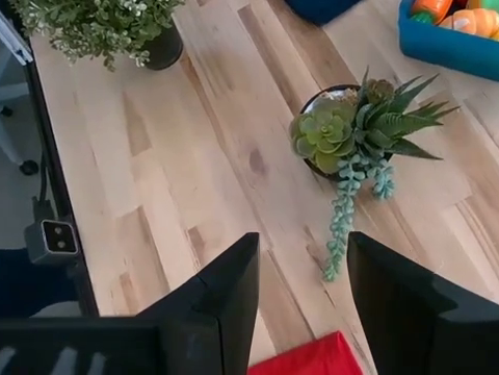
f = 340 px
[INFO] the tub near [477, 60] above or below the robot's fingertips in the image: above
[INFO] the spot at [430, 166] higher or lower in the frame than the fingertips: higher
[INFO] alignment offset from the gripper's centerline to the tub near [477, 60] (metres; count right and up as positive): (0.20, 0.06)
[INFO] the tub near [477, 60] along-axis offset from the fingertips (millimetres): 289
